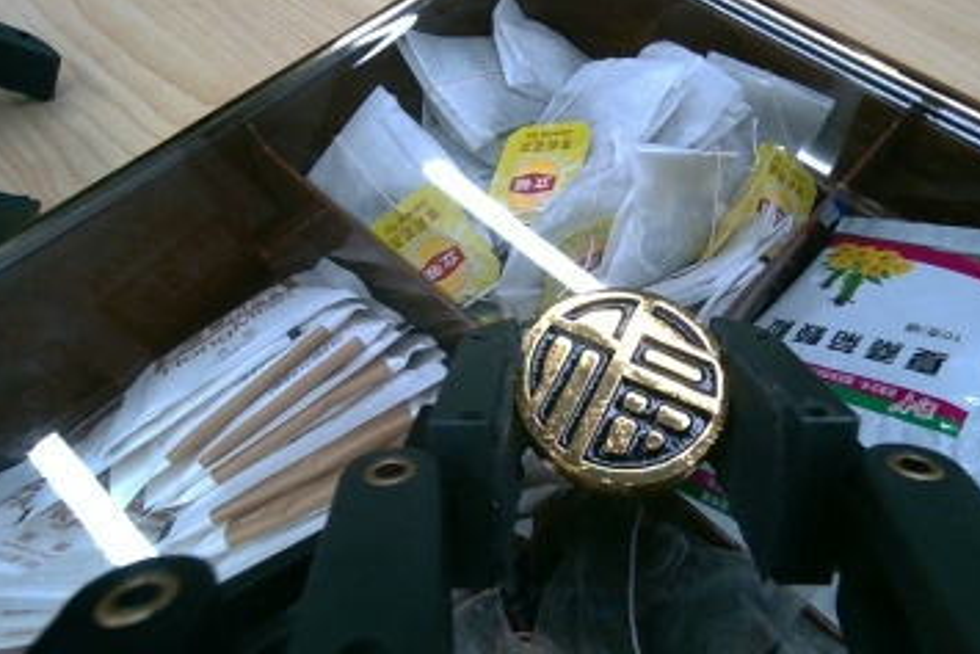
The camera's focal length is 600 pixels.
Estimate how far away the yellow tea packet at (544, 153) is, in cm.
16.1
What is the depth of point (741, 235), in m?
0.15
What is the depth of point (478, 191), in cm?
16.6
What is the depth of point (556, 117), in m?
0.17
